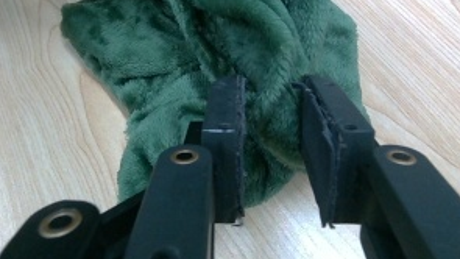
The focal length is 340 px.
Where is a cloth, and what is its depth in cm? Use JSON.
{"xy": [214, 8], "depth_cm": 12.4}
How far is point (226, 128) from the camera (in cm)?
7.7
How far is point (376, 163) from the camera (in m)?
0.07
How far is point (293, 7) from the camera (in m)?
0.12
